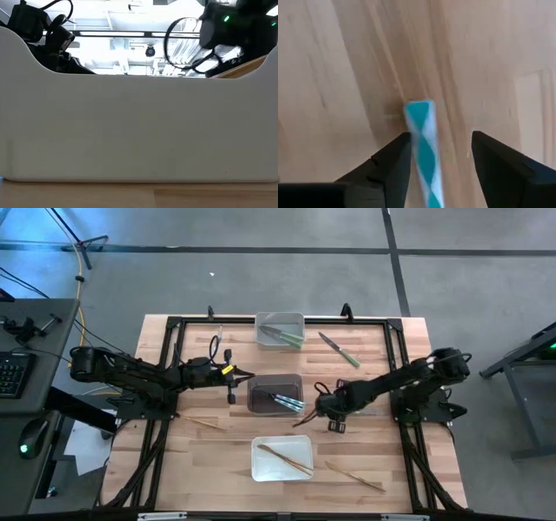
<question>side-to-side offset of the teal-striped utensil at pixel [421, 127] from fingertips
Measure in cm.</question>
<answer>Left by 1.2 cm.</answer>
